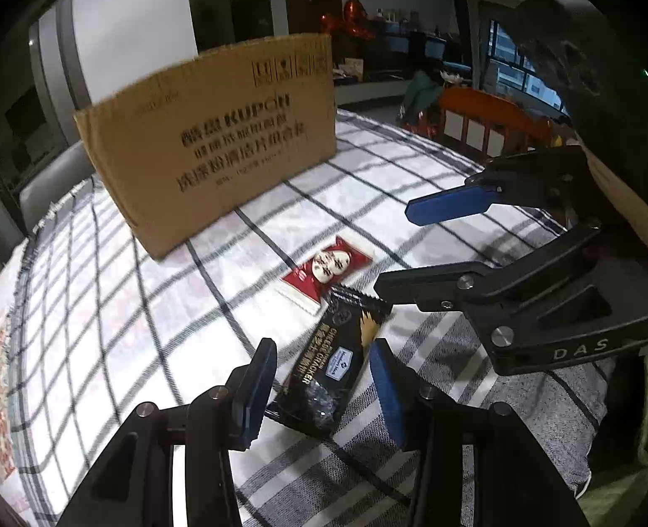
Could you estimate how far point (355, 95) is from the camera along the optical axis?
7.061 feet

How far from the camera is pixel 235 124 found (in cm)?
18.1

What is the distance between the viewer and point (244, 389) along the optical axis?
0.256ft

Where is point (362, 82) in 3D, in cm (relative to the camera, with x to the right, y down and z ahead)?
(39.0, -184.7, 211.7)

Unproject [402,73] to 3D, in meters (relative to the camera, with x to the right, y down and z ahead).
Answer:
(1.005, -2.459, 2.533)

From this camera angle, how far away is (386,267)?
7.27 inches

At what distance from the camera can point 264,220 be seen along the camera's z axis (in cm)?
22.6

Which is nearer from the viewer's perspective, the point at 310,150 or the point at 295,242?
the point at 295,242

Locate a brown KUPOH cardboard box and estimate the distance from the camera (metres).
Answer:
(216,136), 0.176 metres

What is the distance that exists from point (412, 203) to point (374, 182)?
11.8 centimetres

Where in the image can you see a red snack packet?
(326, 272)

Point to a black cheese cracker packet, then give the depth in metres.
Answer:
[330, 358], 0.135 metres

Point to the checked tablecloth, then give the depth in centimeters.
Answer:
(117,330), 15.8 centimeters

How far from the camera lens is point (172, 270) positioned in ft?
0.638

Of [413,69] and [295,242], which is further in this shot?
[413,69]

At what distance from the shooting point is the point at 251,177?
0.227 metres

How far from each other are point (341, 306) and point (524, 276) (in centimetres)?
10.8

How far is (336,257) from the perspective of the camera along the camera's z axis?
167 millimetres

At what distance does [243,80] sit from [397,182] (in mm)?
182

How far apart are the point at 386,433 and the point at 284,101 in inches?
10.29

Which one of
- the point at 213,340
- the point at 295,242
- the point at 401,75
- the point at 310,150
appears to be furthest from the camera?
the point at 401,75
